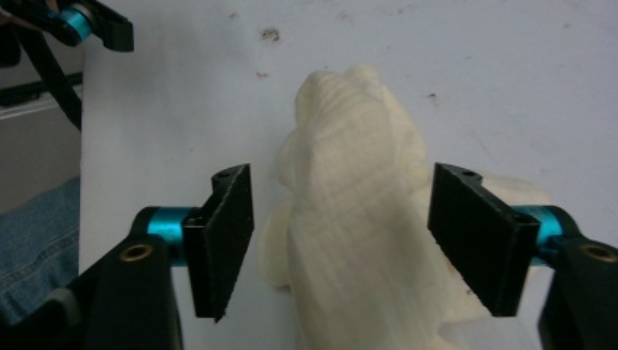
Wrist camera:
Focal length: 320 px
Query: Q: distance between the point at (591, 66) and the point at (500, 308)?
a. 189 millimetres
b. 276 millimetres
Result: b
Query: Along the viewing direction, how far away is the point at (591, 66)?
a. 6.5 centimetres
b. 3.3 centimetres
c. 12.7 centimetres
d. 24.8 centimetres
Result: d
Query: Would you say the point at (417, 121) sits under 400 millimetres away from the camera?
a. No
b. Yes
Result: b
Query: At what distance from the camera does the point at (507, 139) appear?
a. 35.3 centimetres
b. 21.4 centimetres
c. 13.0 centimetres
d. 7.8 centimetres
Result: b
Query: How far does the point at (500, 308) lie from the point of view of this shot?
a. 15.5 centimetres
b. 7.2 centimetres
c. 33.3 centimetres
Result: b
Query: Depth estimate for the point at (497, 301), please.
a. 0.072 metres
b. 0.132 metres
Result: a
